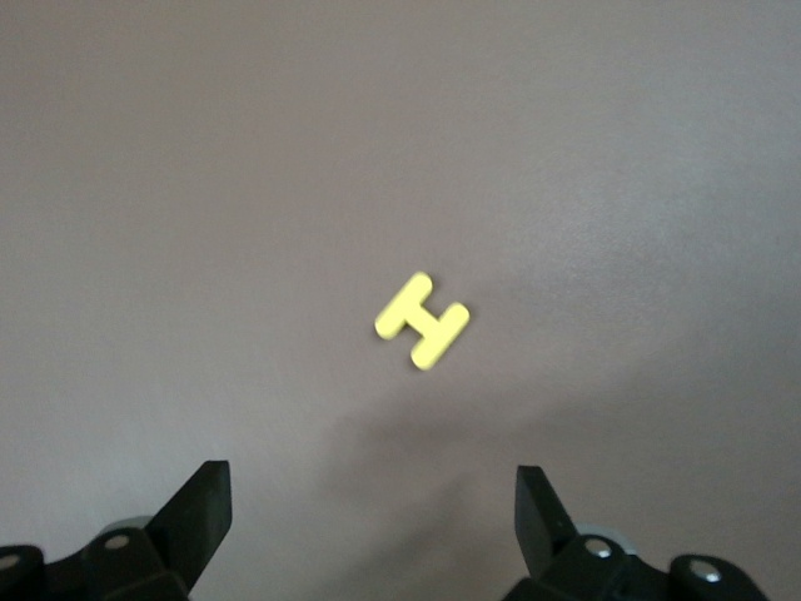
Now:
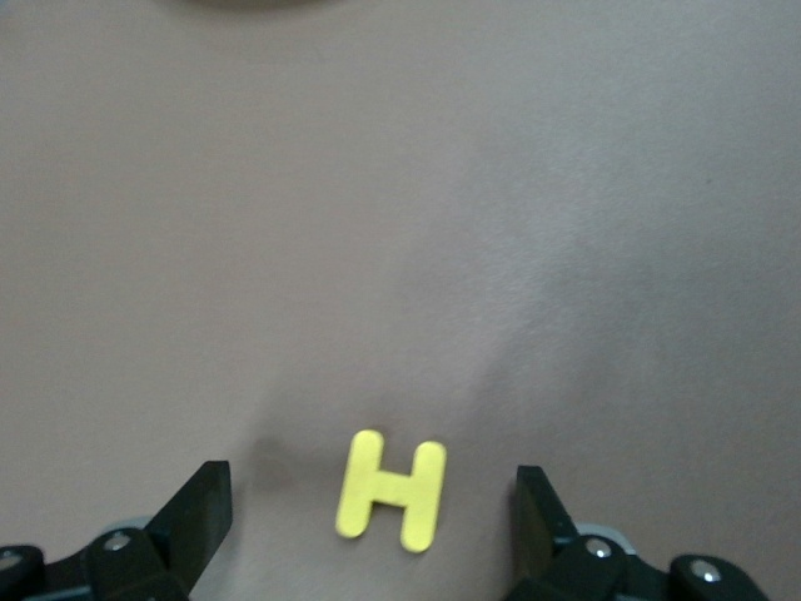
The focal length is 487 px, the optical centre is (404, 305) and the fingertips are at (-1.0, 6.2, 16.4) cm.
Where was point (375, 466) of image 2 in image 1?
[418, 301]
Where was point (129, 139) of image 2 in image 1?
out of view
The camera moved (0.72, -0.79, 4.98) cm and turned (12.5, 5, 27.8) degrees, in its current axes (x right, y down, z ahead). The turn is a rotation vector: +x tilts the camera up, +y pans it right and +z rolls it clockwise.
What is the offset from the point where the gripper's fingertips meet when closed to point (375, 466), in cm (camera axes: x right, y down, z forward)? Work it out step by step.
Match in image 1: (418, 301)
Lens distortion: small
Corrected for the turn = (418, 301) rotated by (-12.5, -5, -27.8) degrees = (399, 409)
Disparity in y = 409 - 466 = -57 px
Pixels from centre = 409 - 305 = 104 px
Depth = (focal length * move down - pixels from centre * move ahead) / disparity = (487 * (-0.79) - 104 * 4.98) / (-57) = (-384.73 - 517.92) / (-57) = -902.65 / (-57) = 15.8 cm
Right of the camera = (x - centre x) * depth / focal length = (375 - 404) * 15.8 / 487 = -0.9 cm
Down from the camera = (y - centre y) * depth / focal length = (466 - 305) * 15.8 / 487 = 5.2 cm
From the fingertips = (right, down, depth) - fingertips = (-0.9, 5.2, 15.8) - (-1.0, 6.2, 16.4) = (0.1, -1.0, -0.6) cm
Between the fingers? maybe
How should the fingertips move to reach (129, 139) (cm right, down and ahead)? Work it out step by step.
Match in image 1: out of view, so can't triangulate
Depth by eye ≈ 20.6 cm
Right of the camera ≈ -11.8 cm
Down from the camera ≈ -7.1 cm
From the fingertips = (right, down, depth) - fingertips = (-11.8, -7.1, 20.6) - (-1.0, 6.2, 16.4) = (-10.8, -13.3, 4.2) cm
Between the fingers? no
